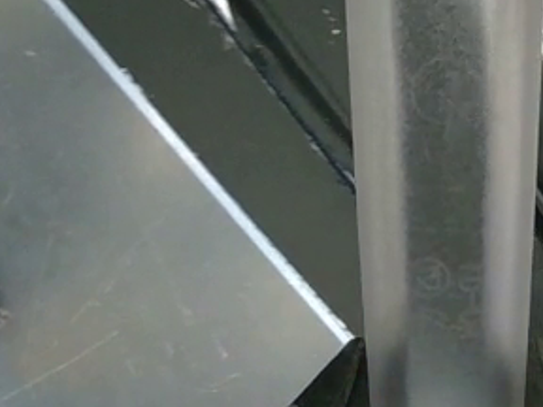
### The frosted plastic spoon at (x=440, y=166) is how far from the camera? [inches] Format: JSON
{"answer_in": 4.0}

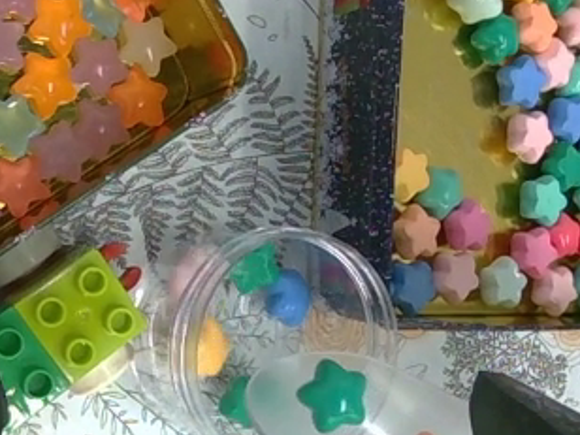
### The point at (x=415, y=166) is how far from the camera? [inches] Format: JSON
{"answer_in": 13.8}

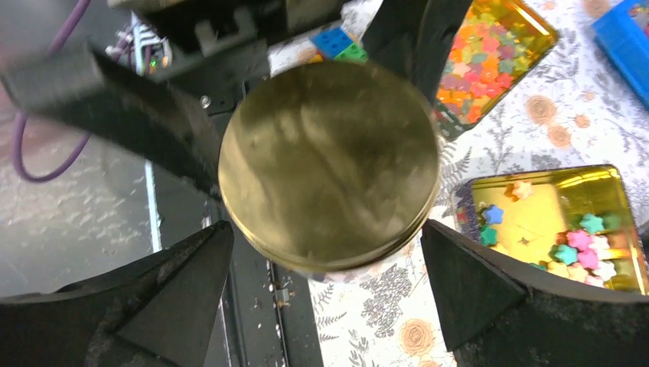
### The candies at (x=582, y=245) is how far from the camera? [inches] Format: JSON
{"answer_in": 14.8}

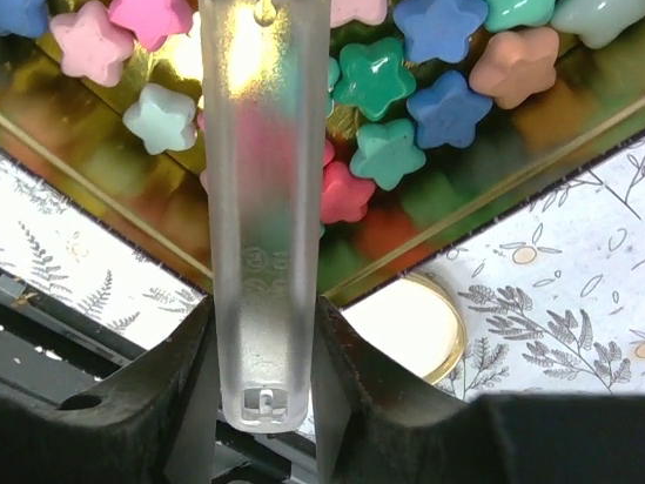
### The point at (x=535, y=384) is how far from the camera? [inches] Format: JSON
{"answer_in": 10.6}

